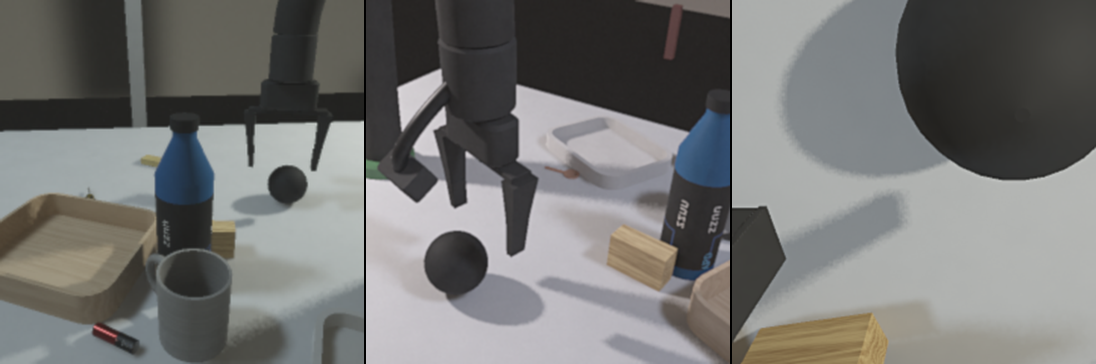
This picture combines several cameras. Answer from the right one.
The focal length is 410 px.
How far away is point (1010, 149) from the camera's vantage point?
9.6 centimetres

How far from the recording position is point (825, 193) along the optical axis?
19.7 centimetres

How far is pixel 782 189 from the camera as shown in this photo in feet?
0.652

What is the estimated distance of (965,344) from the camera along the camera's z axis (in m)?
0.250

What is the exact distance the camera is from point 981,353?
25.3cm

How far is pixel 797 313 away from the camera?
0.249 meters

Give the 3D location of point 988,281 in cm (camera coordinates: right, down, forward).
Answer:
(3.9, 5.4, 21.6)

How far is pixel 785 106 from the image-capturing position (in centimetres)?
17.5

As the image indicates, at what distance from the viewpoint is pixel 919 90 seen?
10.1cm

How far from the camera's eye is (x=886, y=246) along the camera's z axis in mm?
211
